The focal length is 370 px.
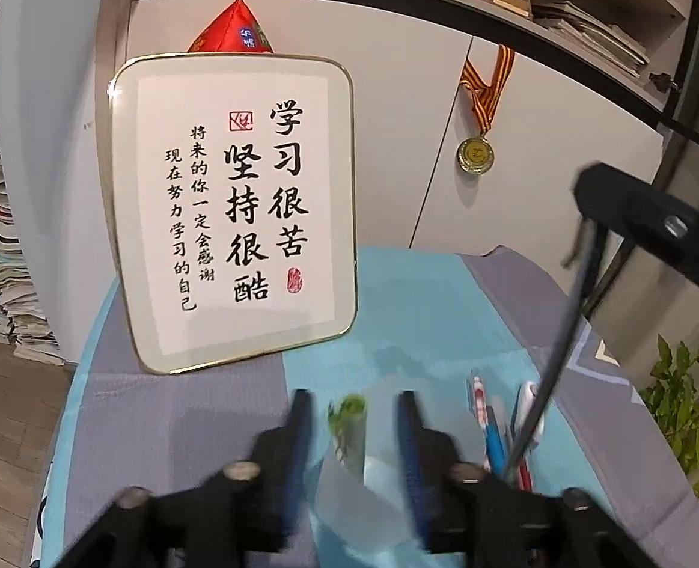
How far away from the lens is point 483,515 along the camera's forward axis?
60 mm

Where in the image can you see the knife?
(550,386)

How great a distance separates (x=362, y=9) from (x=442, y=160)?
0.28m

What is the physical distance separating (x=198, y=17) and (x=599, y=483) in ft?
2.39

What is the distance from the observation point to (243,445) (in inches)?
9.06

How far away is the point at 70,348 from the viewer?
2.214 feet

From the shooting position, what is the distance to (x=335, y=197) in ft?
0.98

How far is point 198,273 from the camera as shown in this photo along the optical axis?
0.26 m

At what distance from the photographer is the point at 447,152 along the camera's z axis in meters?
0.57

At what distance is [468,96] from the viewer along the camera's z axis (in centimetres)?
51.2

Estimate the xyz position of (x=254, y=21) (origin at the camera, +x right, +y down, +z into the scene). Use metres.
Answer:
(-0.126, -0.348, 0.385)

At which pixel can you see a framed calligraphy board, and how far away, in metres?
[238, 211], 0.262 metres

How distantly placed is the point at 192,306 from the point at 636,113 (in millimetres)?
865

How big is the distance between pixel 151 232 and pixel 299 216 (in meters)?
0.11

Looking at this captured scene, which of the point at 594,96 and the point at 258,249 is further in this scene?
the point at 594,96

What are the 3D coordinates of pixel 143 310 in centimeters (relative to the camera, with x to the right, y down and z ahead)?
(-15.2, 1.7, 24.1)

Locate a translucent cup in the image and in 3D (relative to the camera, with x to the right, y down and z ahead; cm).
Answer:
(358, 509), at (0.4, 10.7, 15.3)

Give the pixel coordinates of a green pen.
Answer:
(349, 434)

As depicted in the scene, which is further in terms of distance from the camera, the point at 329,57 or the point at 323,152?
the point at 329,57

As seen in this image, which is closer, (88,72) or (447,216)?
(88,72)

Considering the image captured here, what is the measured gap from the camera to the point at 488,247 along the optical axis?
700mm
